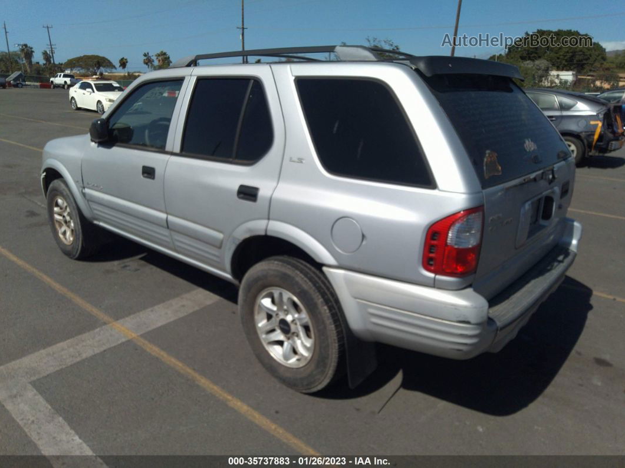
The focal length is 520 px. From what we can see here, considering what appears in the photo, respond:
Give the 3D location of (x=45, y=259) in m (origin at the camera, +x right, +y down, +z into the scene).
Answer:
(-2.70, 0.26, 5.26)

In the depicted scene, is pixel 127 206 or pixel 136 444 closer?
pixel 136 444

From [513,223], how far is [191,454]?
2074 mm

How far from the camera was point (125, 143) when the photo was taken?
4.25 metres

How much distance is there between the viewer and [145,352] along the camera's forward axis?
11.8 feet

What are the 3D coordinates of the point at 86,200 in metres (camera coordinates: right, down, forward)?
(-2.02, -0.30, 4.68)

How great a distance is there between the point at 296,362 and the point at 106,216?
236 centimetres

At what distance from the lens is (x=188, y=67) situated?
389 centimetres

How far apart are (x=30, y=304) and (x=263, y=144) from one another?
253 centimetres

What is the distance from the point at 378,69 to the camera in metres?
2.74

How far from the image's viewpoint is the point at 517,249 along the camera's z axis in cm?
295

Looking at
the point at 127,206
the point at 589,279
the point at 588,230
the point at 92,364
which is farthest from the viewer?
the point at 588,230

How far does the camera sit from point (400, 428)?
2875mm

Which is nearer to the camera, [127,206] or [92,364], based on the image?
[92,364]

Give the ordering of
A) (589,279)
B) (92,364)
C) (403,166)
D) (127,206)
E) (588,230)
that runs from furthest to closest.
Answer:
(588,230) → (589,279) → (127,206) → (92,364) → (403,166)

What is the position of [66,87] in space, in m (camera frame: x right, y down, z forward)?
(-25.88, -15.44, 54.81)

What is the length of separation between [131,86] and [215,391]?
2.65 metres

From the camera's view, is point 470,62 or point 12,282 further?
point 12,282

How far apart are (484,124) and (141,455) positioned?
2.51m

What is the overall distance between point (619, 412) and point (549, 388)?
39 cm

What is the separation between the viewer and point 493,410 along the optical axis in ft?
10.0

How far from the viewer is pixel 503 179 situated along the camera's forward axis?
2725mm

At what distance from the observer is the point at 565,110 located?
37.6ft
